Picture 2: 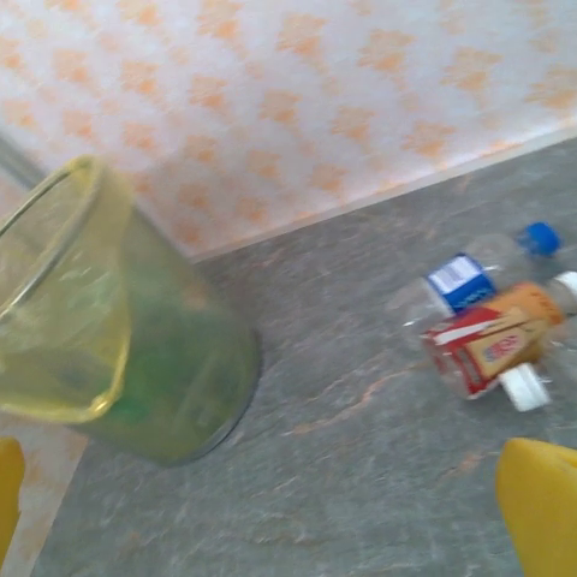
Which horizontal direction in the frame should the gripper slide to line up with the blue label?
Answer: Right.
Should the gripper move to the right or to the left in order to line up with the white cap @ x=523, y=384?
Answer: Right.
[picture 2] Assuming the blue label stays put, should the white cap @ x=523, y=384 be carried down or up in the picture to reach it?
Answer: Up.
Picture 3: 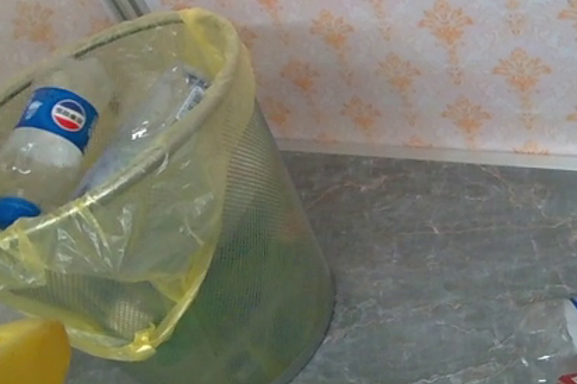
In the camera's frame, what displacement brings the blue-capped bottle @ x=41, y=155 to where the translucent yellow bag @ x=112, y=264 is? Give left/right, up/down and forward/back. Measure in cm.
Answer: Right by 10.6 cm; down by 5.8 cm; back by 11.8 cm.
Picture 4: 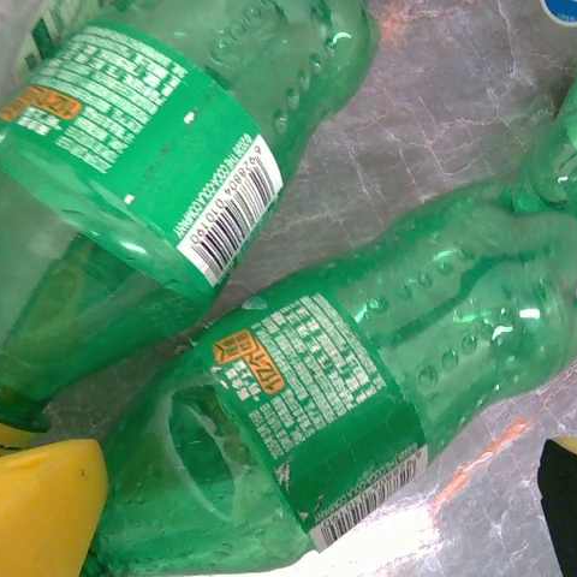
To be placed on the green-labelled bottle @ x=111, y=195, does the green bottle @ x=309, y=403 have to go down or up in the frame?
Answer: Up.
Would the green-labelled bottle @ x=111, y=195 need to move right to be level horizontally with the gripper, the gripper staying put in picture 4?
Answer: Yes.
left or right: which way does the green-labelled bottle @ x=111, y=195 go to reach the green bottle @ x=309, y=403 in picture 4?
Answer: Right.
